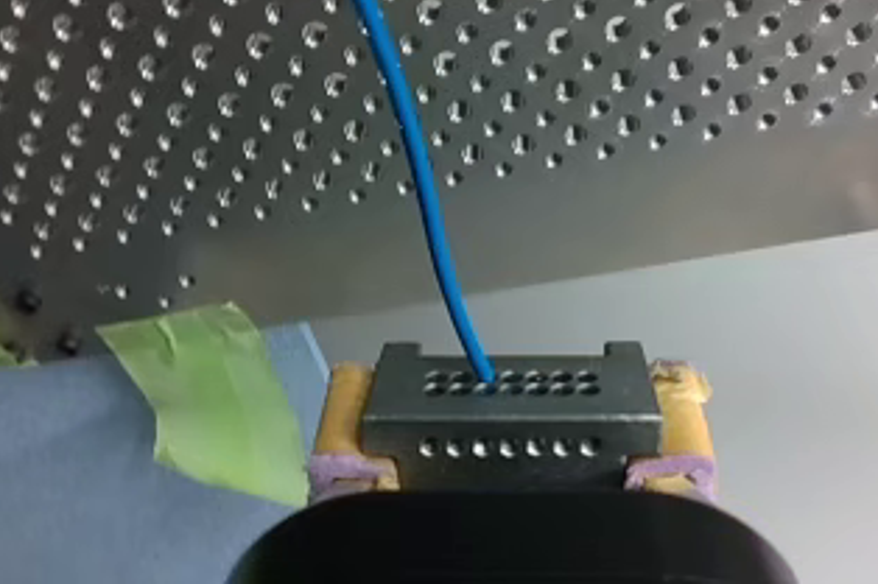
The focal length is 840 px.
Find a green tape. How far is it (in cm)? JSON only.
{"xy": [194, 359], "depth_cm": 40.1}
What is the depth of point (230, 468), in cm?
40.7
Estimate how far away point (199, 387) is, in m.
0.411
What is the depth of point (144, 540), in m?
0.507
